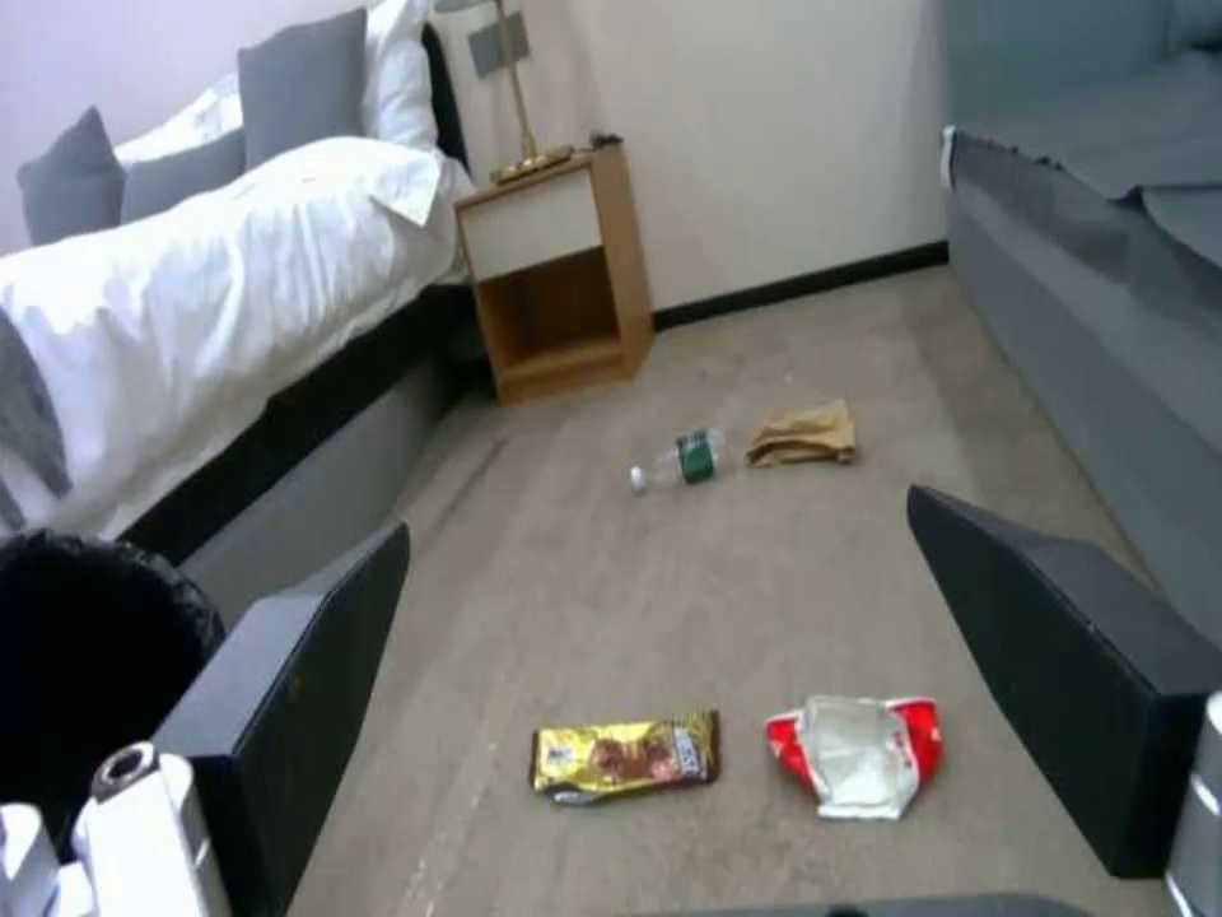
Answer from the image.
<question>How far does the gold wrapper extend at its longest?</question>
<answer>20.5 cm.</answer>
